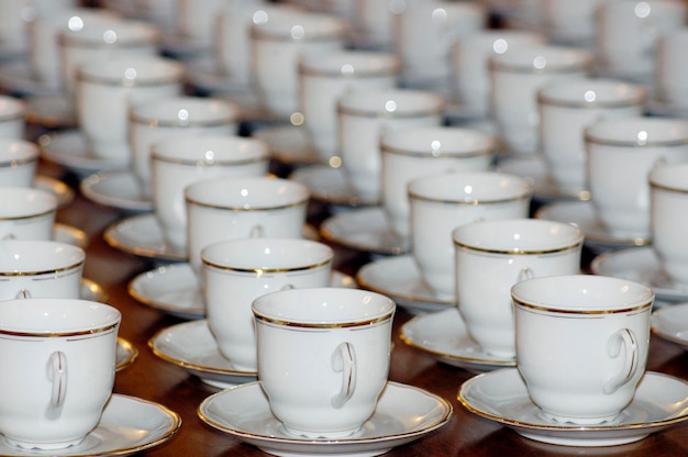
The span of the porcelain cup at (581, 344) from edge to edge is 0.08 m.
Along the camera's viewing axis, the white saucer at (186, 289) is 1.49 m out.
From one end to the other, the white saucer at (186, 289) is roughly 0.15 m.
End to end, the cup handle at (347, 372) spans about 0.04 m.
